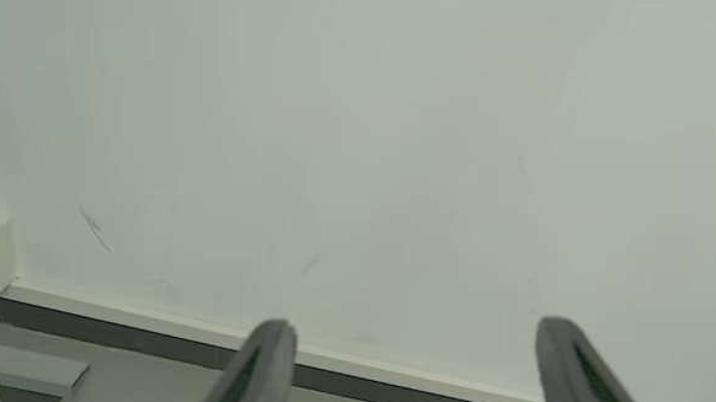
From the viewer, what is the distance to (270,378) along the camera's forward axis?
3.64 inches

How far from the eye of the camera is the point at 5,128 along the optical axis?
70.6 centimetres

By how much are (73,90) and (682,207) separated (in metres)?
0.673

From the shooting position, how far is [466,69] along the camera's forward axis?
62.0cm

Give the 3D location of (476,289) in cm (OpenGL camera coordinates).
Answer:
(14.5, -10.7, -71.2)

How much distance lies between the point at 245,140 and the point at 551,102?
0.326 m

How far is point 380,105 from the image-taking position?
2.114 ft

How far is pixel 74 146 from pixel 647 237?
655mm

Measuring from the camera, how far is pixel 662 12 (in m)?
0.577

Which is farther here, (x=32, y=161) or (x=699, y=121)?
(x=32, y=161)

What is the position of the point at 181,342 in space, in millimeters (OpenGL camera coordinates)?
(-230, -186, -785)

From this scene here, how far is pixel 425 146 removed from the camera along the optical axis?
2.150 ft

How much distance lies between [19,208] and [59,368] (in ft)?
0.692

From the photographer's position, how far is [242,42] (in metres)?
0.639

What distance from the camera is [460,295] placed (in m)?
0.717

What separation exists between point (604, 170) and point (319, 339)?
1.320ft

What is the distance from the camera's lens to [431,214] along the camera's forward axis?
682mm

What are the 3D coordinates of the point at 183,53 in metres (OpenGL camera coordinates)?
(-0.175, 0.148, -0.651)

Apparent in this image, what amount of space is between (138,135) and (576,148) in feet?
1.557
